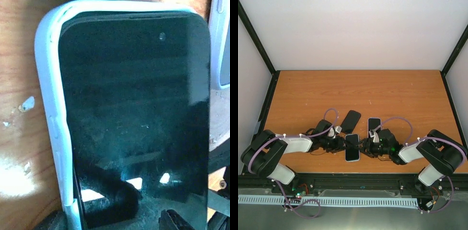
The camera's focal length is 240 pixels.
Tell me the sideways offset of the white case seen at 48,82 relative to the end effector. A rough figure will do. Reply in plain English.
2 cm left or so.
For the white case seen at 48,82, give the up-or-down offset from the gripper's boresight in the wrist image. A rough figure will do. Reply in plain English.
Just 6 cm up.
